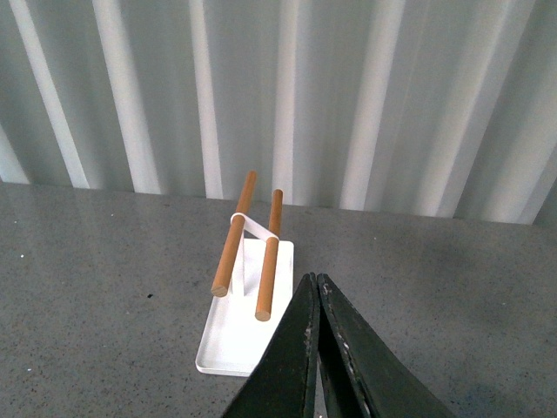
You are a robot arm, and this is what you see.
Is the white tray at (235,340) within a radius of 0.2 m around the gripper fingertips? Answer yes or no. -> no
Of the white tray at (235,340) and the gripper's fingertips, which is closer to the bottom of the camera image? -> the white tray at (235,340)
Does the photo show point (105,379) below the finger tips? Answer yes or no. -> yes
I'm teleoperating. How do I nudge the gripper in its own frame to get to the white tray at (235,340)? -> 0.060 m to the left, 0.269 m down and 0.207 m forward
